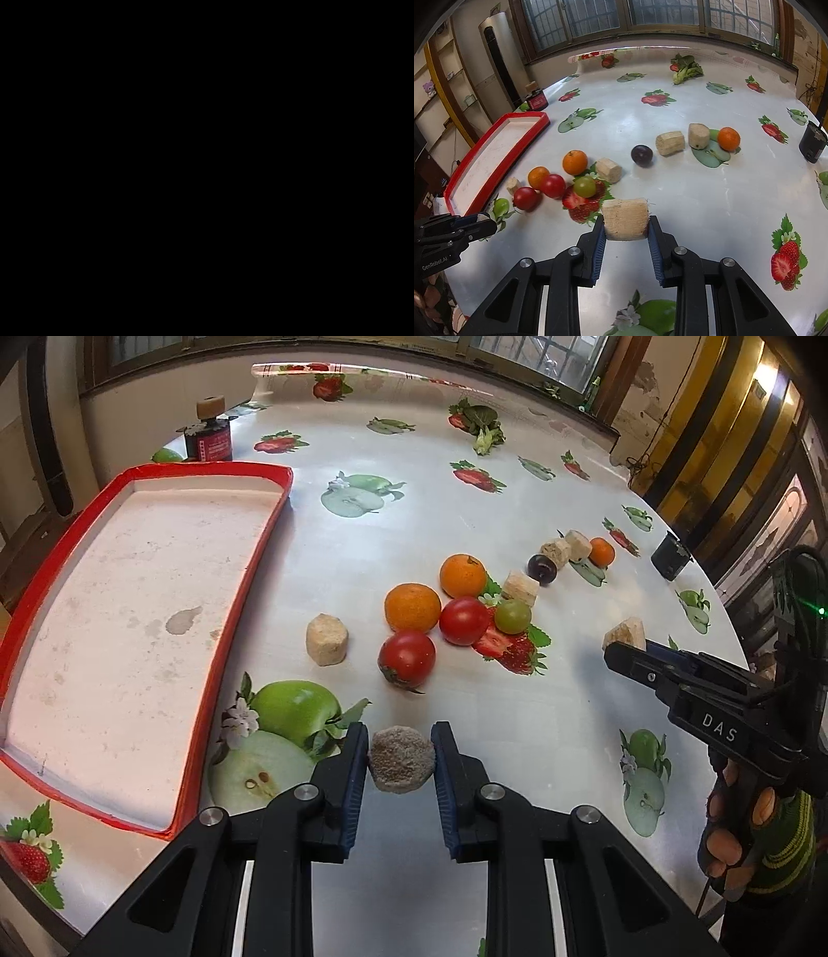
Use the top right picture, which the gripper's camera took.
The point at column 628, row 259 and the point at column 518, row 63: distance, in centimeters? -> about 219.4 cm
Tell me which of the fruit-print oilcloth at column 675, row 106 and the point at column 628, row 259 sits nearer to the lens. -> the point at column 628, row 259
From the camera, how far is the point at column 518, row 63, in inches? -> about 54.2 in
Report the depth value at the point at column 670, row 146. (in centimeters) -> about 20.4 cm
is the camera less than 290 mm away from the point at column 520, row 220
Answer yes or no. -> yes
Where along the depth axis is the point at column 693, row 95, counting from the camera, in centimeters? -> about 32.8 cm
